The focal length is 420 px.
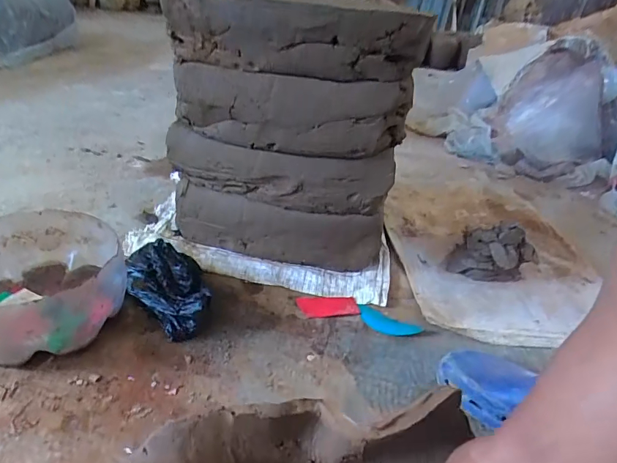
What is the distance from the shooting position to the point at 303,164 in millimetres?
714

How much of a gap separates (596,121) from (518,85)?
29.3 cm

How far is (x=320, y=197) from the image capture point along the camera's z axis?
74.3 centimetres

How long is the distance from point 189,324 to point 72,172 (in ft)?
2.27

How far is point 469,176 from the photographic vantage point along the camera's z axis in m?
1.37

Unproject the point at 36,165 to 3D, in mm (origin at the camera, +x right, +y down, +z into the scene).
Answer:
(-743, -181, 1099)

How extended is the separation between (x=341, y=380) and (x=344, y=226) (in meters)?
0.28

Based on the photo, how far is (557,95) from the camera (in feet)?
4.86

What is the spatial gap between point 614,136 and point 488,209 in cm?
58.6

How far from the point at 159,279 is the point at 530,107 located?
54.83 inches

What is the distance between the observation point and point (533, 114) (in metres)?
1.49

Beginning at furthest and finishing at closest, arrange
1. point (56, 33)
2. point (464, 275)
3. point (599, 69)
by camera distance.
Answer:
point (56, 33) → point (599, 69) → point (464, 275)

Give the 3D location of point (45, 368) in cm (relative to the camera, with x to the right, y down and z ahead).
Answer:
(-36.6, 19.0, 56.0)

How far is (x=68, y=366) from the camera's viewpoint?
0.57 m

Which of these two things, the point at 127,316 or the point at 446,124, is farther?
the point at 446,124

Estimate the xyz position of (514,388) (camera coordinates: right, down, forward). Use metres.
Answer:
(0.272, 0.209, 0.583)

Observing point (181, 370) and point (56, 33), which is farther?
point (56, 33)

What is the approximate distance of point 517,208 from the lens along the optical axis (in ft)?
3.73

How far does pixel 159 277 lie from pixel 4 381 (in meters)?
0.25

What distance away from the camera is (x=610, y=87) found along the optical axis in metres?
1.44

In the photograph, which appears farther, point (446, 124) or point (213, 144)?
point (446, 124)

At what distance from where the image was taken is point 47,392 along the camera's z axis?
0.53 m

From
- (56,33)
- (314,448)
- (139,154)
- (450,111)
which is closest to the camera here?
(314,448)
